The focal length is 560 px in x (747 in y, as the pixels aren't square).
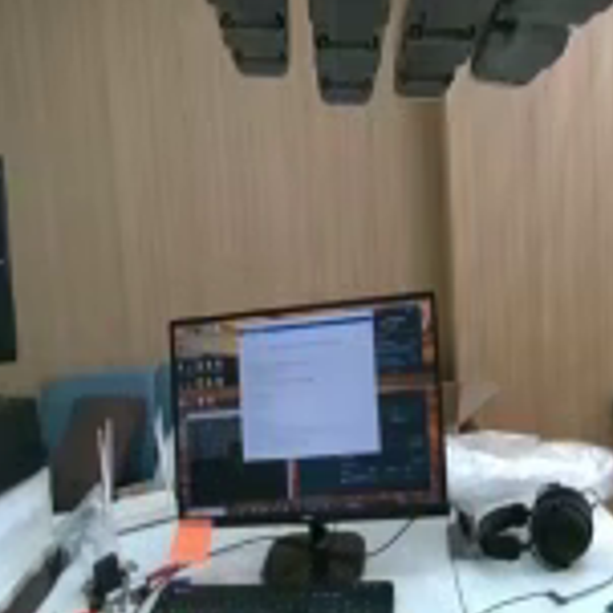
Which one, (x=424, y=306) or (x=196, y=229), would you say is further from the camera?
(x=196, y=229)

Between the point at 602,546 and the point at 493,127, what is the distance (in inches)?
69.26

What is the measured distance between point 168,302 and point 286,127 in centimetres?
85.6

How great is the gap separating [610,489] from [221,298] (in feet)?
6.298

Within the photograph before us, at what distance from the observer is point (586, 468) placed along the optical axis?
1.138m

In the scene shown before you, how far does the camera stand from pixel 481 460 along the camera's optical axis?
3.654 ft

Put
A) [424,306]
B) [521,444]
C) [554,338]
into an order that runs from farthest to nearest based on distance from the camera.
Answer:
[554,338], [521,444], [424,306]

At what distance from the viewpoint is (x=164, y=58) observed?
8.801ft

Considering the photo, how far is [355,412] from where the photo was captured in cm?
107.6

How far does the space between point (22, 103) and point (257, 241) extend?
4.147 ft

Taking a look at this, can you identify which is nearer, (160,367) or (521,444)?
(521,444)

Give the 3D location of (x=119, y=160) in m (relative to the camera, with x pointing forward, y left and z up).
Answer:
(2.721, 0.908, 0.536)

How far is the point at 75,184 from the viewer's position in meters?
2.739

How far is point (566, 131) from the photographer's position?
2515 millimetres

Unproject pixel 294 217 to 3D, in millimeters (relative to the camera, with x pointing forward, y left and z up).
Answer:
(2684, 58, 323)

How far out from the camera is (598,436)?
102.92 inches

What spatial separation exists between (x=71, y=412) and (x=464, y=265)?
6.205 feet

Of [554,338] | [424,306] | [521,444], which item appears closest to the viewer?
[424,306]

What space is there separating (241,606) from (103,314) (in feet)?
6.578

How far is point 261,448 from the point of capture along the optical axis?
1107 mm

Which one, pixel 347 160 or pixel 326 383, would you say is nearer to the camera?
pixel 326 383

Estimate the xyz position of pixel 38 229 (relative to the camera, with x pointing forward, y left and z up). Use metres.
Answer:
(2.756, 1.322, 0.287)

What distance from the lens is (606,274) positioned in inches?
101.04
